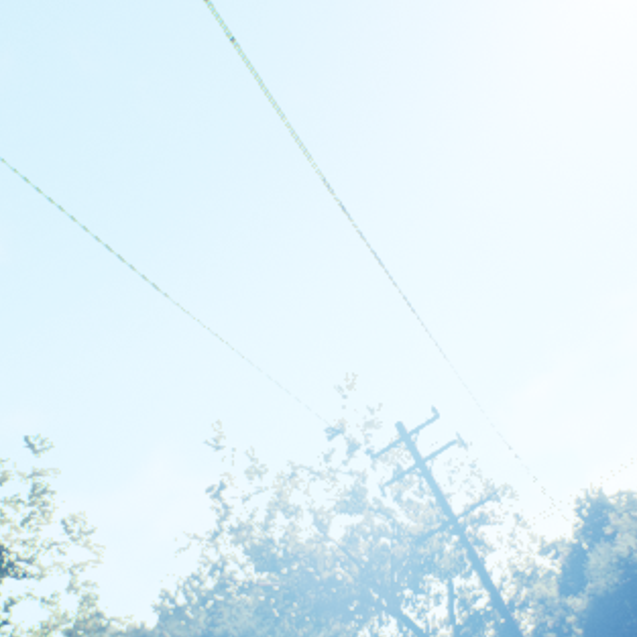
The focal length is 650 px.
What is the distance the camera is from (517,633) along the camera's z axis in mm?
12214

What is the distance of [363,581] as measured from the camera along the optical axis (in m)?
39.0

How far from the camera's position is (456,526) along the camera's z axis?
555 inches

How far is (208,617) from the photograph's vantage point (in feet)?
202

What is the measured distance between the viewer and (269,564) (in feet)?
129

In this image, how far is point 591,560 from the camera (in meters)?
68.7
